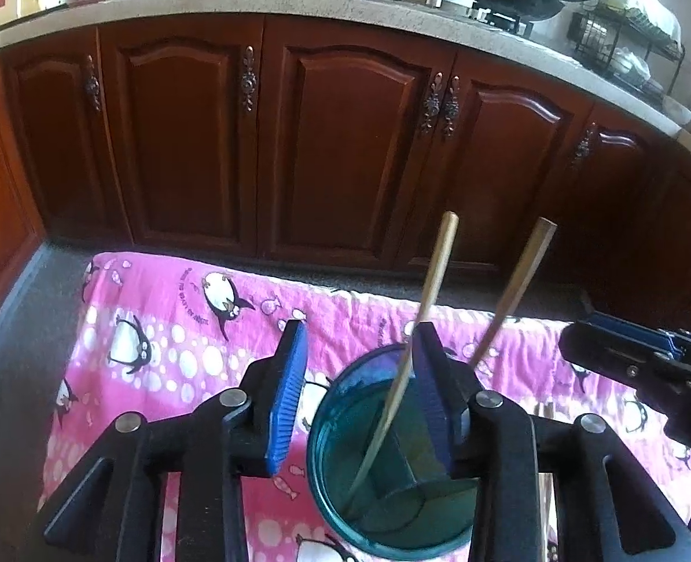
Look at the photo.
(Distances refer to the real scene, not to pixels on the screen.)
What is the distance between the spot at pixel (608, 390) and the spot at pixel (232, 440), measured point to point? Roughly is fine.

17 in.

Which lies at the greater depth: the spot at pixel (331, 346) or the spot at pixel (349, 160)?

The spot at pixel (349, 160).

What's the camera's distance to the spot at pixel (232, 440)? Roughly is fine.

3 in.

